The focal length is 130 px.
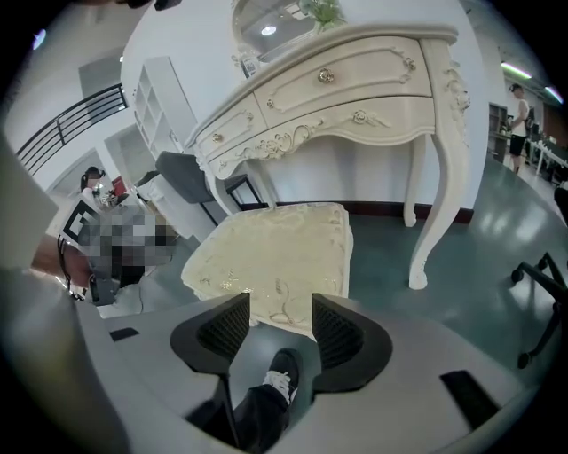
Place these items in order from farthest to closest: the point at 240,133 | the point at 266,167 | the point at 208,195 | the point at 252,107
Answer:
the point at 266,167
the point at 208,195
the point at 240,133
the point at 252,107

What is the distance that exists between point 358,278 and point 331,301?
1.859 ft

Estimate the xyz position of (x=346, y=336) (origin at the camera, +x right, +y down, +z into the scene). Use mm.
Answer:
(34, 59, 56)

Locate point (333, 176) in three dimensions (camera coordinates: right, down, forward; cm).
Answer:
(30.3, -30.0, 74.5)

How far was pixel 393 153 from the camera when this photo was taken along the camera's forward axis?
19.42 inches

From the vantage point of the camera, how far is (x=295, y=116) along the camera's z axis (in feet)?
0.90

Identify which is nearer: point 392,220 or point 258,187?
point 392,220

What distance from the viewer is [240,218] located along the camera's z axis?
1.170 feet

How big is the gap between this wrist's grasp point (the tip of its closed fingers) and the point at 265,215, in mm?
233

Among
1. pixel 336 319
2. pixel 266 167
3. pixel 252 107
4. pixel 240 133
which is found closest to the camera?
pixel 336 319

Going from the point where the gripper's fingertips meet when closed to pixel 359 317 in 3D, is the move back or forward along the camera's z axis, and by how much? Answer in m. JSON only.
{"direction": "back", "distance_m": 0.048}

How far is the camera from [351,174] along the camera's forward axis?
0.68 metres

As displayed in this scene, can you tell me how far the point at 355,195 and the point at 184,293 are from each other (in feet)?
4.51

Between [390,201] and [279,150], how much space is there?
0.71 metres

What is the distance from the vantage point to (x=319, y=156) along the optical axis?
703mm

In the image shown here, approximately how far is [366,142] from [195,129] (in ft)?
1.91

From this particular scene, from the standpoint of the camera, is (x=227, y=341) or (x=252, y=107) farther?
(x=252, y=107)

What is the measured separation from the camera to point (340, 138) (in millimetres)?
584

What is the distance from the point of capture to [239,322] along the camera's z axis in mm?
83

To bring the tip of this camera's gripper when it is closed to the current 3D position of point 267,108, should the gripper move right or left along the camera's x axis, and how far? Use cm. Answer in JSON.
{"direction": "left", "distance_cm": 3.2}

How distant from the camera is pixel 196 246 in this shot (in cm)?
126.1

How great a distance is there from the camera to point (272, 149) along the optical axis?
1.174ft

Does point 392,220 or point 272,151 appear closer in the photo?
point 272,151

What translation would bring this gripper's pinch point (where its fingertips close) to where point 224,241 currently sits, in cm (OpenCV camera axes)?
(-12.9, -1.9, 19.7)

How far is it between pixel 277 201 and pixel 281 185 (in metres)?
0.16

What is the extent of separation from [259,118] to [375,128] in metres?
0.30

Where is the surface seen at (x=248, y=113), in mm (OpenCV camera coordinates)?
(-97, -332, 316)
